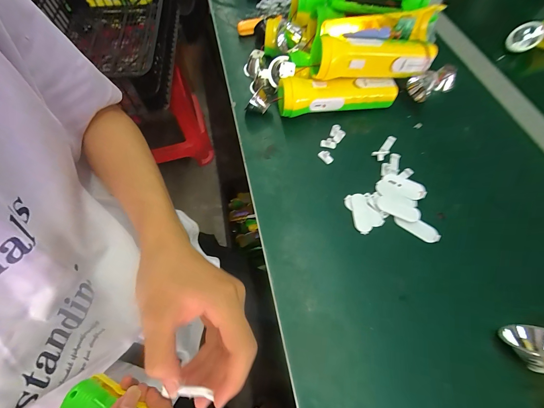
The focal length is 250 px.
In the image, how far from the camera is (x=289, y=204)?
0.302 meters

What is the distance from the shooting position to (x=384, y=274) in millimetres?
266

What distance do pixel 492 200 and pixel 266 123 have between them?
0.312 metres

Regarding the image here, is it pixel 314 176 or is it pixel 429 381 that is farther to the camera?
pixel 314 176

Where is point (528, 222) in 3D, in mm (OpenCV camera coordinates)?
(316, 23, 307)

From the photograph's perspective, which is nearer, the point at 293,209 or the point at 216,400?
the point at 216,400

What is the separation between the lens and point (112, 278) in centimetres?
28.3

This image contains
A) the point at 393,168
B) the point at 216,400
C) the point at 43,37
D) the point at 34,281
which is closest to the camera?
the point at 216,400

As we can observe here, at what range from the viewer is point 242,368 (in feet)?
0.552

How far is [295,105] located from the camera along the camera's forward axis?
33.7 cm

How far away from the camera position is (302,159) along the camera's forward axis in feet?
1.094

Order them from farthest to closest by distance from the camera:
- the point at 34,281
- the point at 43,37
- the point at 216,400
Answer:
the point at 43,37 > the point at 34,281 > the point at 216,400

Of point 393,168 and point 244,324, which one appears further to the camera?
point 393,168

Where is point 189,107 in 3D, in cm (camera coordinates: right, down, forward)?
(-36.0, -42.2, 108.8)

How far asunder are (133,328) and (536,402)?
386 mm

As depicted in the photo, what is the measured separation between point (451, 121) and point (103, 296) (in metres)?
0.509

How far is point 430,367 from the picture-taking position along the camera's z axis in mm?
229

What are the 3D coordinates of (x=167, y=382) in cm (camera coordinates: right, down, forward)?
(-7.3, 12.5, 17.5)

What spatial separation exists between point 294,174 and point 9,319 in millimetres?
297

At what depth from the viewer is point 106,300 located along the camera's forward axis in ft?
0.902

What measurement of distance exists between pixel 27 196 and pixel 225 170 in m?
1.084

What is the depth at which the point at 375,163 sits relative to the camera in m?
0.331

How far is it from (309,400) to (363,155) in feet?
0.911
